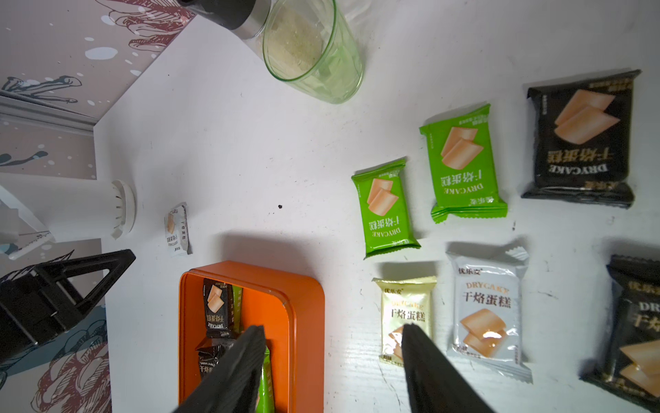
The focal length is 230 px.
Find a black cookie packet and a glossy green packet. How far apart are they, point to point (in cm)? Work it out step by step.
Black cookie packet: pixel (583, 110), depth ≈ 15.0 cm
Glossy green packet: pixel (461, 162), depth ≈ 18.4 cm
Difference in the image plane ≈ 6.5 cm
Depth difference = 18.4 - 15.0 = 3.4 cm
Straight-line distance = √(difference in the image plane² + depth difference²) = √(6.5² + 3.4²) = 7.3 cm
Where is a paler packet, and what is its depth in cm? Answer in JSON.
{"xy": [486, 340], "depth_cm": 17.4}
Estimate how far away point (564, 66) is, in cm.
16.6
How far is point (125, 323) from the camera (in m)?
0.50
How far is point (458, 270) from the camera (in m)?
0.18
